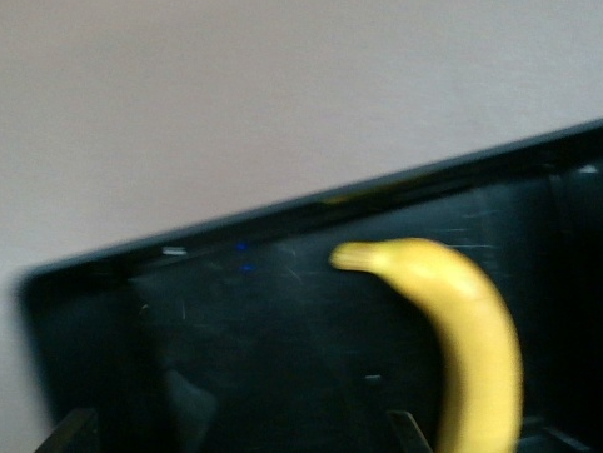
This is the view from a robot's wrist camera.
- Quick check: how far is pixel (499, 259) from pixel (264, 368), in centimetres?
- 16.7 centimetres.
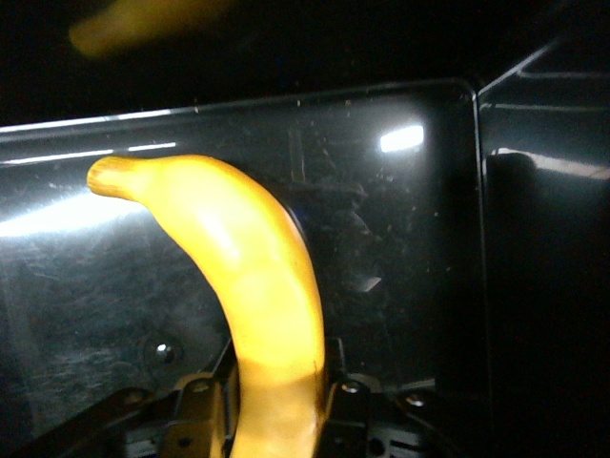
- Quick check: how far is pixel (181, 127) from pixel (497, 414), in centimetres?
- 19.1 centimetres.
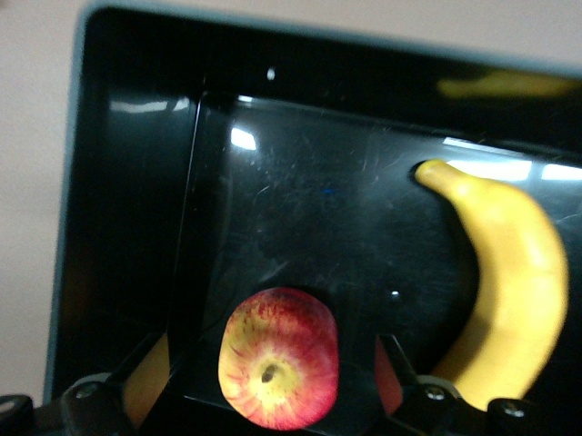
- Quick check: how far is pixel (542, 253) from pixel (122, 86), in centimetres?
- 21.3 centimetres.
